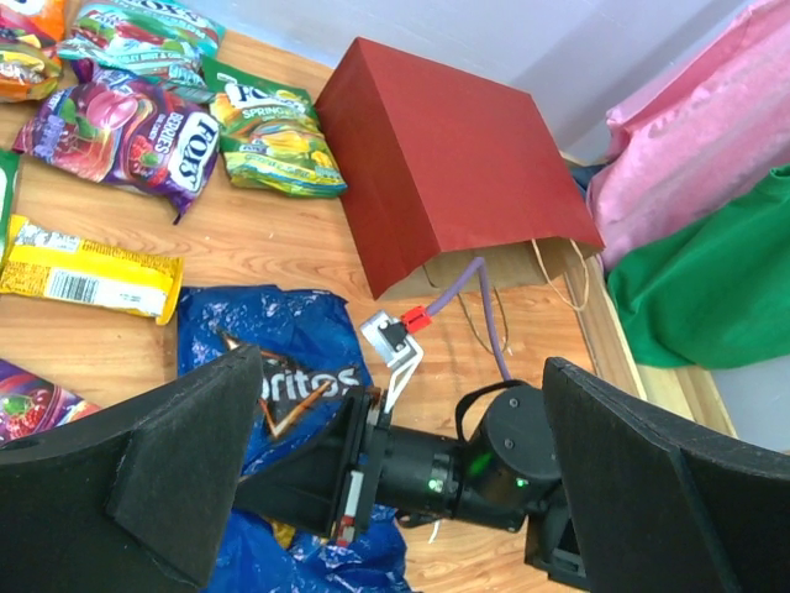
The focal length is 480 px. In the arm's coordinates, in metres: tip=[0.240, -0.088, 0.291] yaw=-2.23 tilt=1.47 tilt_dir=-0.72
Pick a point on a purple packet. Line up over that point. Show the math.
Purple packet: at (116, 130)
Where the gripper would land: (198, 501)
Offset right in the picture ≈ -0.145 m
Offset up in the picture ≈ 0.269 m
Picture right, in the arm's axes = (cos(yaw), sin(yaw)) = (cos(-2.23), sin(-2.23)) = (-0.612, -0.790)
Picture up, in the arm's axes = (-sin(yaw), cos(yaw)) = (0.790, -0.612)
Move = offset right * picture right + offset up * picture up = -0.145 * (-0.612, -0.790) + 0.269 * (0.790, -0.612) = (0.301, -0.050) m
Goal = tip + move = (0.240, -0.088) + (0.301, -0.050) = (0.541, -0.138) m
Length of the move = sqrt(0.301^2 + (-0.050)^2) = 0.305 m
Lined up already (within 0.02 m)? 0.305 >= 0.02, so no
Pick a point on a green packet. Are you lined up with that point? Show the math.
Green packet: at (273, 142)
Where the gripper would land: (198, 501)
Offset right in the picture ≈ -0.019 m (measured parallel to the ground, though from here the point appears right of the landing spot)
Offset up in the picture ≈ 0.346 m
Picture right, in the arm's axes = (cos(yaw), sin(yaw)) = (cos(-2.23), sin(-2.23)) = (-0.612, -0.790)
Picture up, in the arm's axes = (-sin(yaw), cos(yaw)) = (0.790, -0.612)
Move = offset right * picture right + offset up * picture up = -0.019 * (-0.612, -0.790) + 0.346 * (0.790, -0.612) = (0.285, -0.197) m
Goal = tip + move = (0.240, -0.088) + (0.285, -0.197) = (0.525, -0.285) m
Length of the move = sqrt(0.285^2 + (-0.197)^2) = 0.346 m
Lined up (within 0.02 m)? 0.346 >= 0.02, so no
